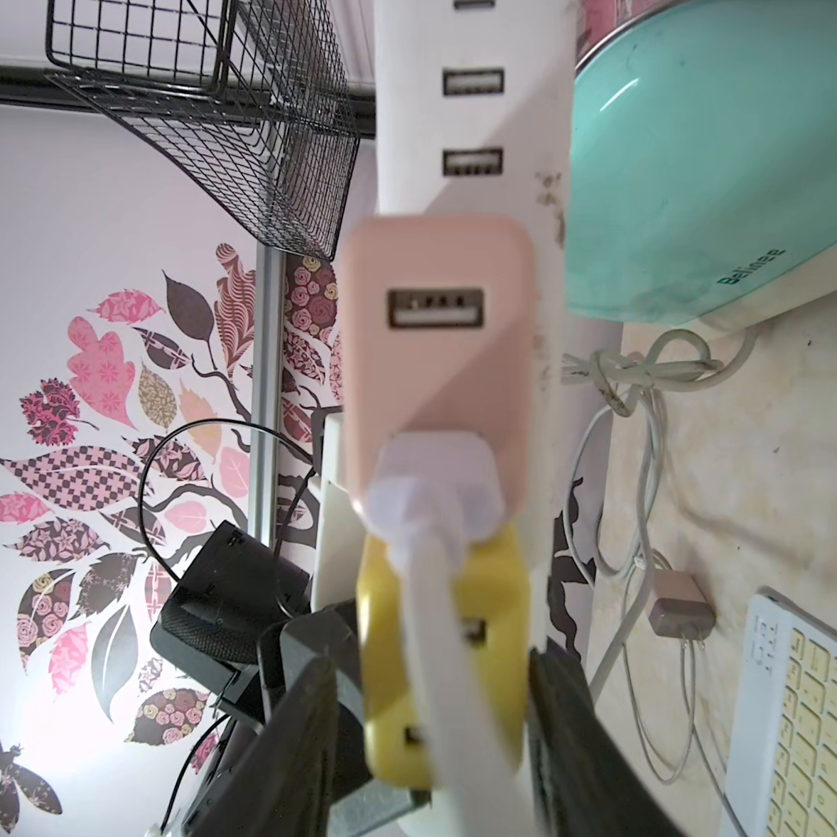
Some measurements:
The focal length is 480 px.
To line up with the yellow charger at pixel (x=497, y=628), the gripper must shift right.
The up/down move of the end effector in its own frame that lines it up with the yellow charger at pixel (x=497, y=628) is 1.2 inches up.
